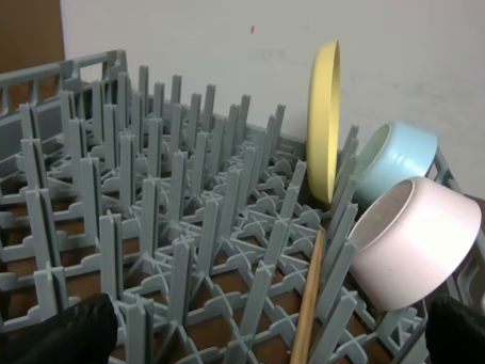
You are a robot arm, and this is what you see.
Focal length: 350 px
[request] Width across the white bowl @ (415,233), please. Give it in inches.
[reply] Just about 4.1 inches.
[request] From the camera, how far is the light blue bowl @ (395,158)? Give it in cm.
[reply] The light blue bowl @ (395,158) sits about 36.3 centimeters away.
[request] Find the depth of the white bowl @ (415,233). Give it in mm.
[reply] It's about 245 millimeters away.
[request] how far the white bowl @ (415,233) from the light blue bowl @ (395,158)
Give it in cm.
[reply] Somewhere around 13.8 centimeters.
